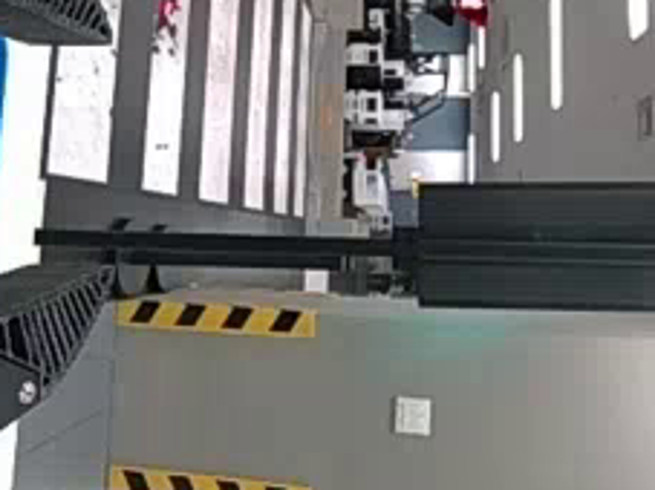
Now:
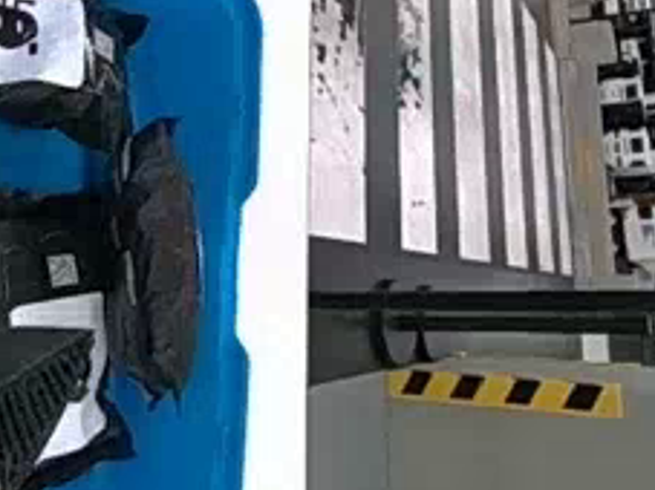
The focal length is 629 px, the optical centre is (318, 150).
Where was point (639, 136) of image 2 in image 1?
[374, 97]
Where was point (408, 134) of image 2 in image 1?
[159, 79]
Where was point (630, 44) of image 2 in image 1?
[377, 14]
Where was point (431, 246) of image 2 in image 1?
[171, 188]
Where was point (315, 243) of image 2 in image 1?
[56, 183]
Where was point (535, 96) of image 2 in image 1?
[287, 51]
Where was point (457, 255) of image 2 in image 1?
[196, 196]
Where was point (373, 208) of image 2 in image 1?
[117, 150]
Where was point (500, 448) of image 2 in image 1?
[214, 365]
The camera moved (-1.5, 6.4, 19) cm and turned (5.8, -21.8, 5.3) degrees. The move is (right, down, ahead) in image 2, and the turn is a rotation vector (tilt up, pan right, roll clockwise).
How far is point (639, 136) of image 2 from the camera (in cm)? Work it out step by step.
Match in image 1: (374, 97)
Lens distortion: small
With the camera's turn undone = (374, 97) rotated by (-5.8, 21.8, -5.3) degrees = (633, 142)
Shift in x = 633 - 639 = -6 px, too small to triangulate
Estimated depth ≈ 866.4 cm
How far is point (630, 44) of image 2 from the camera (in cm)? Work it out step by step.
Match in image 1: (377, 14)
Lens distortion: small
With the camera's turn undone = (377, 14) rotated by (-5.8, 21.8, -5.3) degrees = (625, 51)
Shift in y = 51 - 44 = 7 px, too small to triangulate
Estimated depth ≈ 870.4 cm
